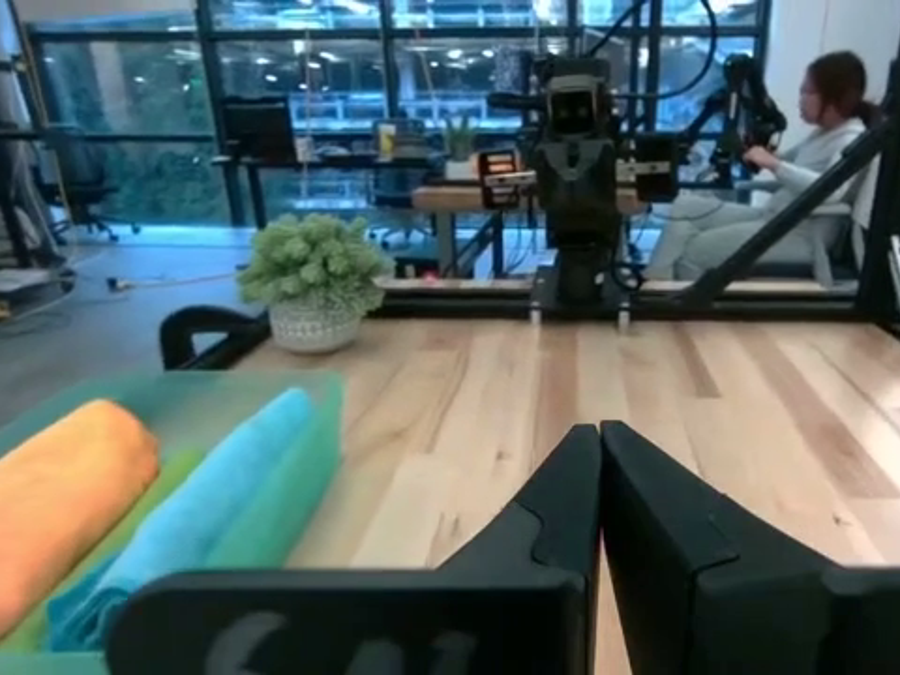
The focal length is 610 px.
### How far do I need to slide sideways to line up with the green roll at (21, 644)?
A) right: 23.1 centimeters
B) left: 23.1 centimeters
B

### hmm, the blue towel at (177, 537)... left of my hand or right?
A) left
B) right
A

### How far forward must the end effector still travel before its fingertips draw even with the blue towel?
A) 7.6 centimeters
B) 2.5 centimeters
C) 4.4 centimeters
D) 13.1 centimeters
D

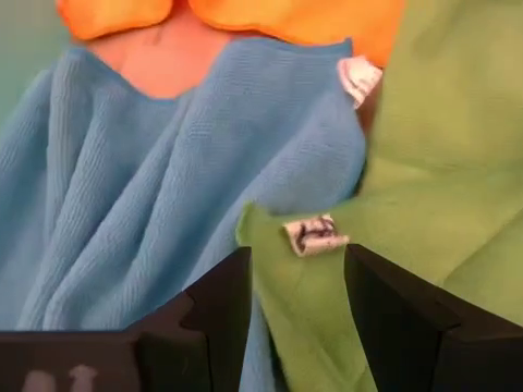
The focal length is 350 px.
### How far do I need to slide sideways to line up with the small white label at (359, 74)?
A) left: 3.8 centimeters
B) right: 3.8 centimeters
B

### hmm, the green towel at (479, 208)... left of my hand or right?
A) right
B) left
A

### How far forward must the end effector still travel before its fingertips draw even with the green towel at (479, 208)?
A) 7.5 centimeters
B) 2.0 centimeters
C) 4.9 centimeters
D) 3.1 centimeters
C

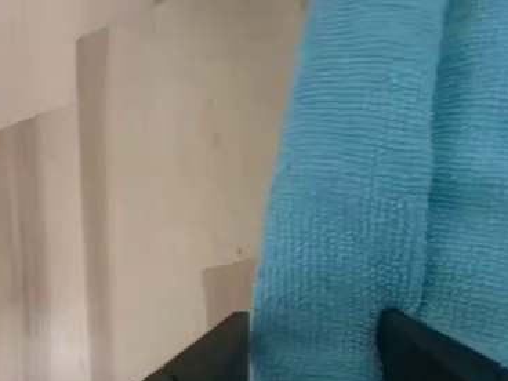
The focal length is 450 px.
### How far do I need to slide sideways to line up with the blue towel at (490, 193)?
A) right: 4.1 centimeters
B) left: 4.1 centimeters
A

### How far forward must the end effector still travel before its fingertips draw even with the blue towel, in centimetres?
0.8 centimeters

